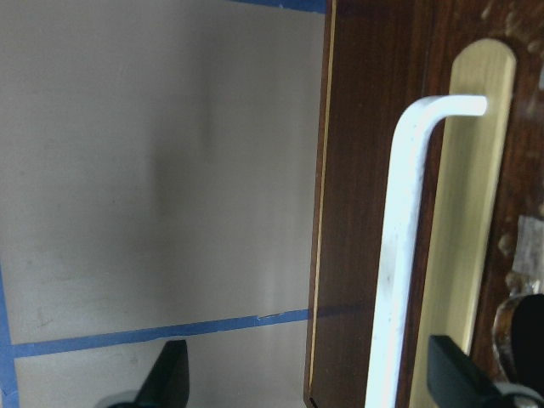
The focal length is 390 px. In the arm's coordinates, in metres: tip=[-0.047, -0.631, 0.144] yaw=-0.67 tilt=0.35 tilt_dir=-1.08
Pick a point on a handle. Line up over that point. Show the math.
Handle: pixel (399, 255)
Spot straight below the gripper: (227, 235)
Offset right in the image: about 0.037 m
Offset up in the image: about 0.037 m, ignoring height (the point only appears below the landing spot because of the viewpoint)
Image right, in the arm's axes = (cos(yaw), sin(yaw)) = (cos(-0.67), sin(-0.67)) = (0.784, -0.621)
Image up, in the arm's axes = (-sin(yaw), cos(yaw)) = (0.621, 0.784)
Move = offset right * image right + offset up * image up = 0.037 * (0.784, -0.621) + 0.037 * (0.621, 0.784) = (0.052, 0.006) m
Goal = tip + move = (-0.047, -0.631) + (0.052, 0.006) = (0.005, -0.625) m
Length of the move = sqrt(0.052^2 + 0.006^2) = 0.052 m
Lined up before moving (within 0.02 m)? 0.052 >= 0.02, so no
